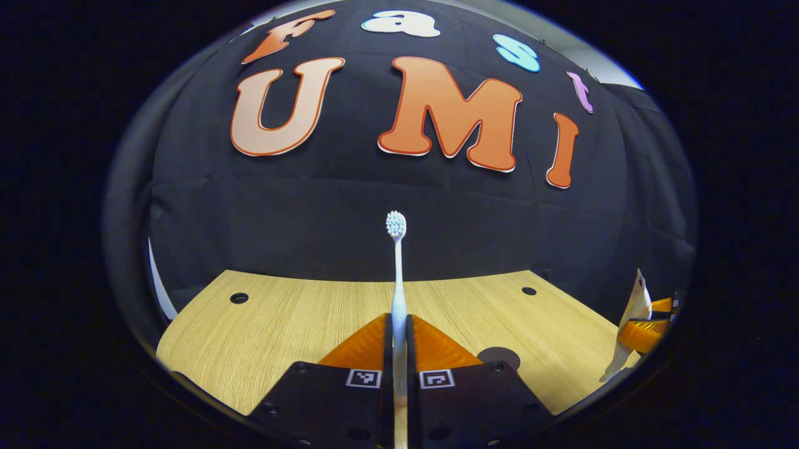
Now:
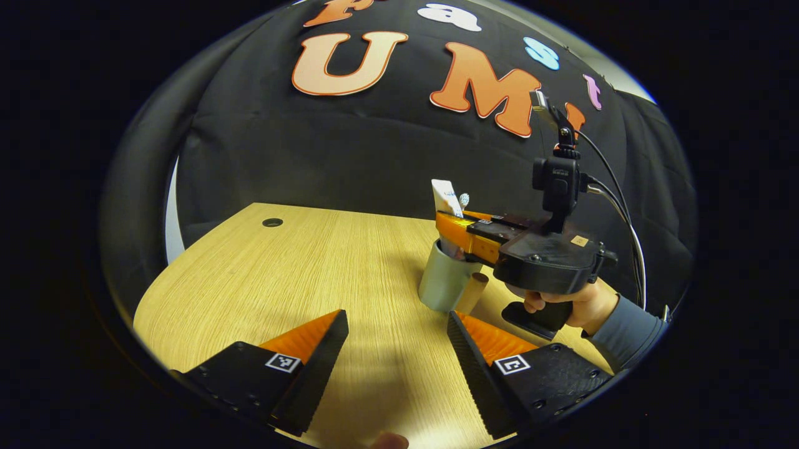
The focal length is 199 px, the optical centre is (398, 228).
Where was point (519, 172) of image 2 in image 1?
[504, 214]
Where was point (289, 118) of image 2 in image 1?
[237, 185]
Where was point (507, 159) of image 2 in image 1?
[488, 202]
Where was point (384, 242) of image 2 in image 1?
[343, 322]
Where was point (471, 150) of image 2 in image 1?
[440, 201]
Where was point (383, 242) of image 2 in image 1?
[343, 322]
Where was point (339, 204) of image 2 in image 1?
[303, 272]
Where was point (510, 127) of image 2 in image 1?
[488, 162]
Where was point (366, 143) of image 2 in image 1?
[315, 210]
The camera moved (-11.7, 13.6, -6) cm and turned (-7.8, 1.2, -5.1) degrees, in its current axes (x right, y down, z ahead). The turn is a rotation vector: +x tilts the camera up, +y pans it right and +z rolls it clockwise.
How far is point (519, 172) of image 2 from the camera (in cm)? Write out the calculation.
Match in image 1: (504, 214)
Lens distortion: too large to triangulate
Estimated depth ≈ 59.1 cm
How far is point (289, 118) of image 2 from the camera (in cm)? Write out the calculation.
Match in image 1: (237, 185)
Lens distortion: too large to triangulate
Estimated depth ≈ 42.4 cm
